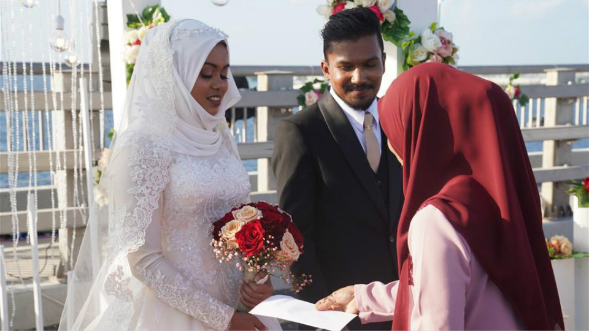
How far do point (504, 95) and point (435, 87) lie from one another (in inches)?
7.4

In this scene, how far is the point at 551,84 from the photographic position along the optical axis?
865 centimetres

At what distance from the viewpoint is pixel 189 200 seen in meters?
2.71

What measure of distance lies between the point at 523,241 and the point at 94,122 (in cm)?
534

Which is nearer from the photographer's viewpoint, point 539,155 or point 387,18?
point 387,18

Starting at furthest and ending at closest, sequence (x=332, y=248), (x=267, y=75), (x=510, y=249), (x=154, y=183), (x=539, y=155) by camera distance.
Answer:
(x=539, y=155)
(x=267, y=75)
(x=332, y=248)
(x=154, y=183)
(x=510, y=249)

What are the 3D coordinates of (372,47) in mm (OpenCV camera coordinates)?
(371, -565, 3184)

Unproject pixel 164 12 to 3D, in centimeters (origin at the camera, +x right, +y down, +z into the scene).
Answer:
(-80, -95, 412)

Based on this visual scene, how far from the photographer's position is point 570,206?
8633 mm

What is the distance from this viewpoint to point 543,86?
8.27 meters

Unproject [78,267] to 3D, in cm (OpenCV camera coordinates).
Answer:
(-103, 49, 316)

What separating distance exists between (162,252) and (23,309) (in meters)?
3.67

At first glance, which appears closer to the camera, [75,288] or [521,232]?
[521,232]

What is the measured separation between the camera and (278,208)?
2967 millimetres

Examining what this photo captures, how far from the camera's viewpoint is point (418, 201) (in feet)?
6.23

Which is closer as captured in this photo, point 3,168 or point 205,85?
point 205,85

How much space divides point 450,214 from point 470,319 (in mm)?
296

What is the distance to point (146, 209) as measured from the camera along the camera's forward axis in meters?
2.60

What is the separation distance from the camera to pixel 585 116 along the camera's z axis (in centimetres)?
931

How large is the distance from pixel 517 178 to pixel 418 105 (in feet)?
1.12

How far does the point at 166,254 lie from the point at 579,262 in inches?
125

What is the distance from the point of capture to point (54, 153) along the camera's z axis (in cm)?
588

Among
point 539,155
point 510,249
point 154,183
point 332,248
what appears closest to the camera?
point 510,249
